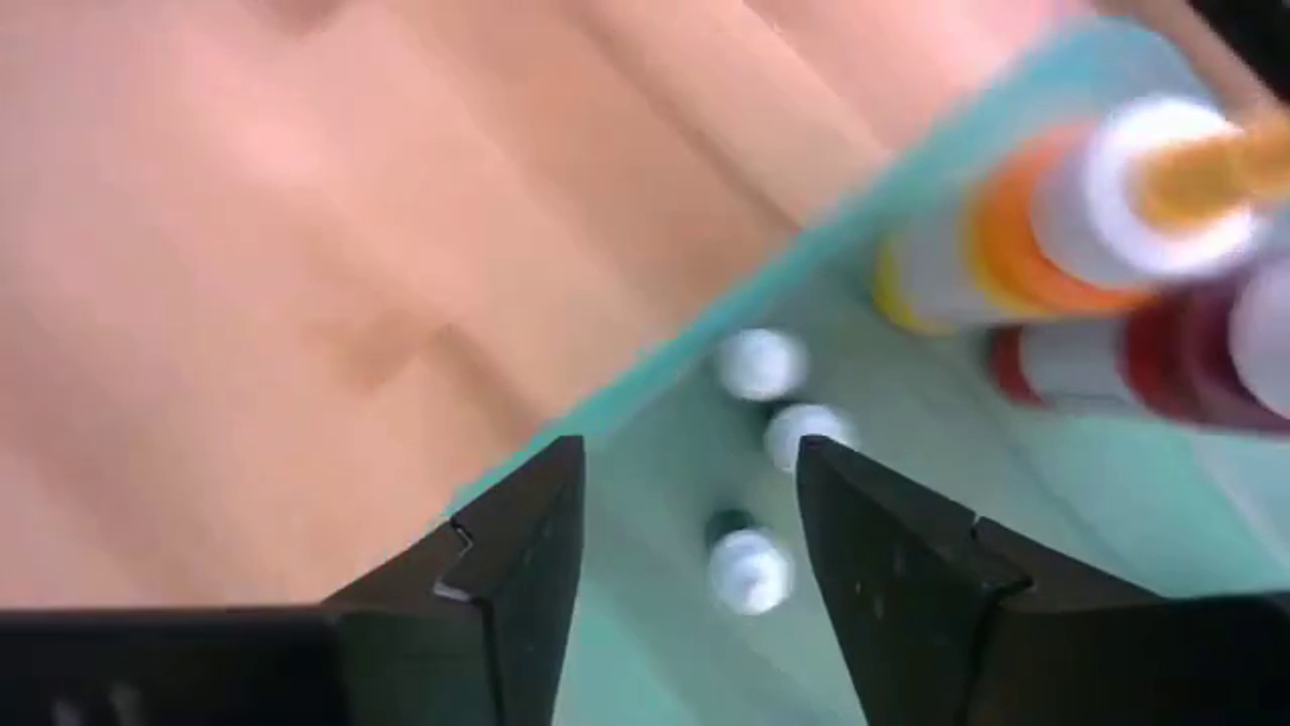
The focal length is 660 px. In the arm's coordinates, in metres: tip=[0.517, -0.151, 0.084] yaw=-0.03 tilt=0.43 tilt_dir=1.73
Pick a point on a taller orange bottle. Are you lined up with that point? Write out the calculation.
Taller orange bottle: pixel (1069, 210)
Spot straight below the gripper: (705, 442)
Error right in the image ≈ 0.060 m
Error up in the image ≈ 0.044 m
Image right, in the arm's axes = (cos(yaw), sin(yaw)) = (cos(-0.03), sin(-0.03)) = (1.000, -0.030)
Image up, in the arm's axes = (-sin(yaw), cos(yaw)) = (0.030, 1.000)
Move = error right × image right + error up × image up = 0.060 × (1.000, -0.030) + 0.044 × (0.030, 1.000) = (0.061, 0.042) m
Target = tip + move = (0.517, -0.151) + (0.061, 0.042) = (0.578, -0.109) m
Length of the move = √(0.061² + 0.042²) = 0.074 m
Lined up (within 0.02 m)? 0.074 ≥ 0.02, so no
